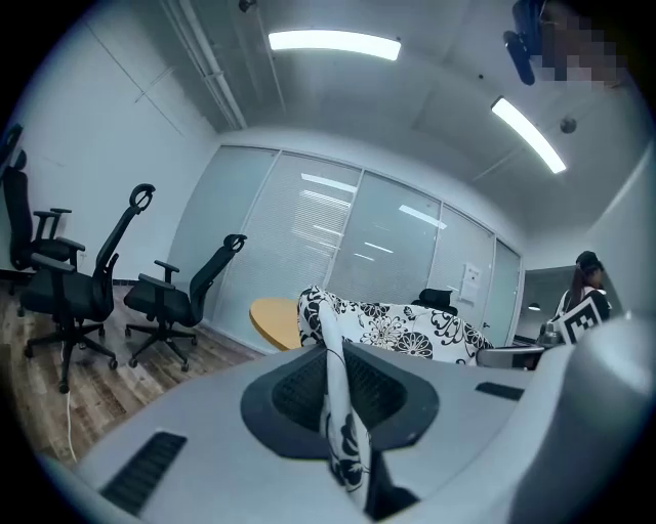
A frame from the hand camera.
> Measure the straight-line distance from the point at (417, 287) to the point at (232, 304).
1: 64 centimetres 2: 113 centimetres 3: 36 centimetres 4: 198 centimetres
4: 198 centimetres
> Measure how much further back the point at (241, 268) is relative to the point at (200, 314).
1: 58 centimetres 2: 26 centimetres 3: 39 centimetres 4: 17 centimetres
1: 58 centimetres
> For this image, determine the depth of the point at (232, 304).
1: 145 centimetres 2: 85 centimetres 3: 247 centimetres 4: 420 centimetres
1: 145 centimetres
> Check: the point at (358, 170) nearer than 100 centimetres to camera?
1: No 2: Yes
1: No
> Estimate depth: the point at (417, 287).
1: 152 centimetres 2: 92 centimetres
1: 152 centimetres
